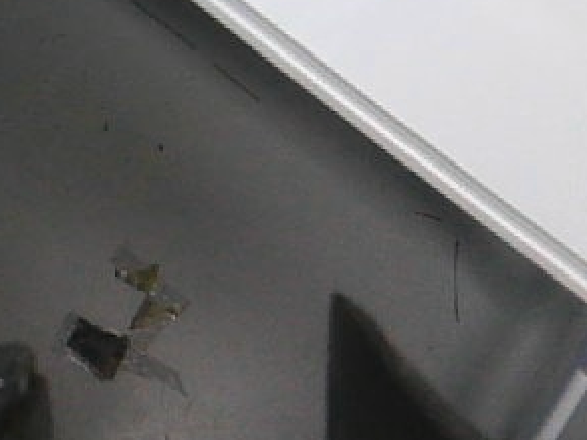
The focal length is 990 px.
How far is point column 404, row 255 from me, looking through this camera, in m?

The range from the camera to point column 404, row 255 is 1.122 m.

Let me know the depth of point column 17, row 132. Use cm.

Measured from the camera, point column 17, row 132 is 105.0 cm away.

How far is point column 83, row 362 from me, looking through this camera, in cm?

The camera is separated from point column 83, row 362 by 103.7 cm.

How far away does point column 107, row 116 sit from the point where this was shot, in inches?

The camera is separated from point column 107, row 116 by 42.2 in.

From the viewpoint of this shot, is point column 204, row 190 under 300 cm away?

yes

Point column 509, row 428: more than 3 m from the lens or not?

no

